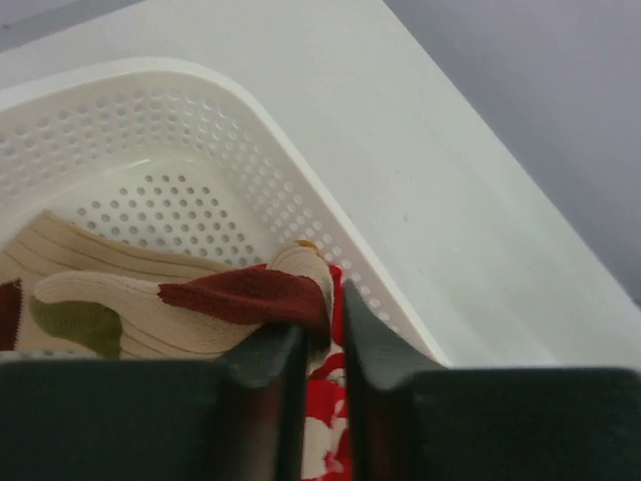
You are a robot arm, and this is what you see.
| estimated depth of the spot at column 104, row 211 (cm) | 30.2 |
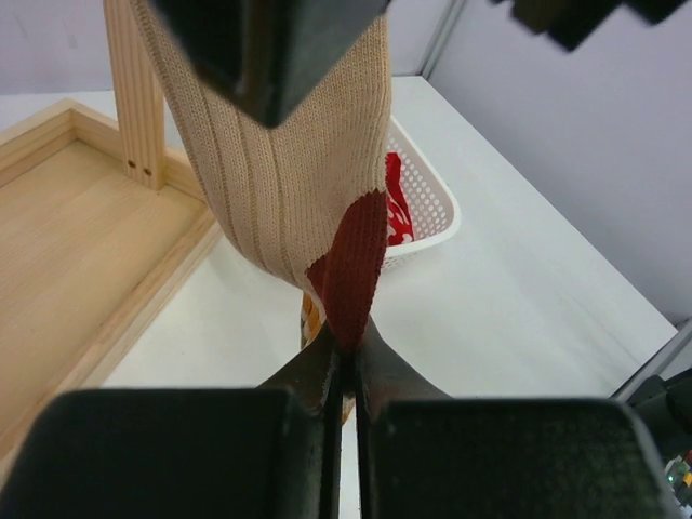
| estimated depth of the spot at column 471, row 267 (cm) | 60.9 |
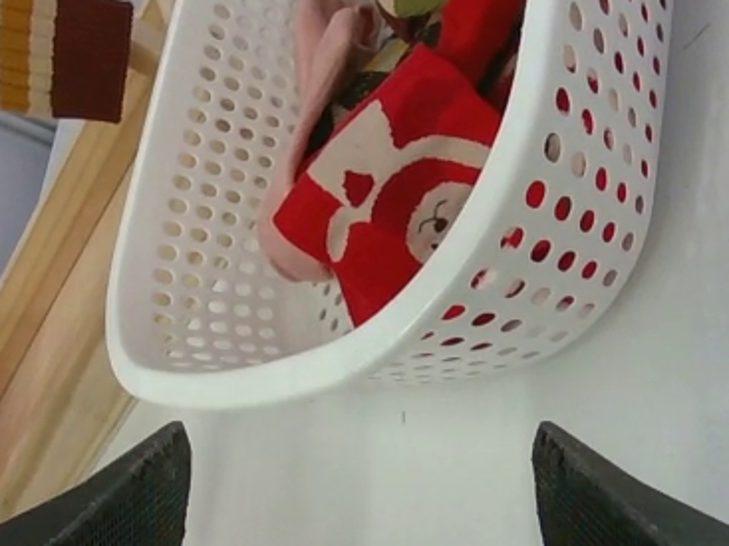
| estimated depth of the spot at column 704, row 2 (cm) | 24.9 |
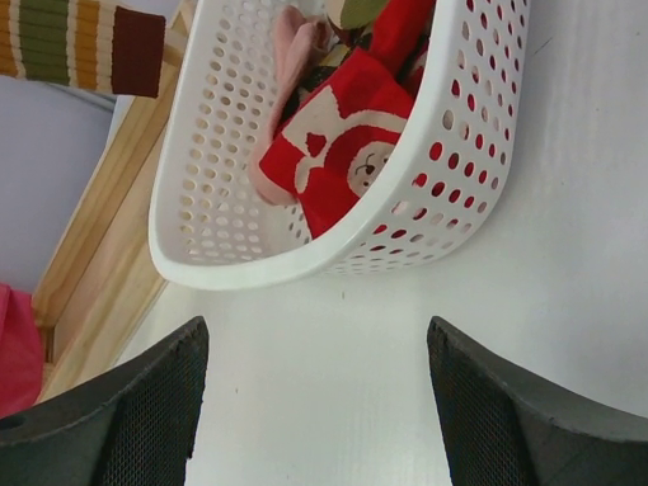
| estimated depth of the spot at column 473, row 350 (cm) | 11.3 |
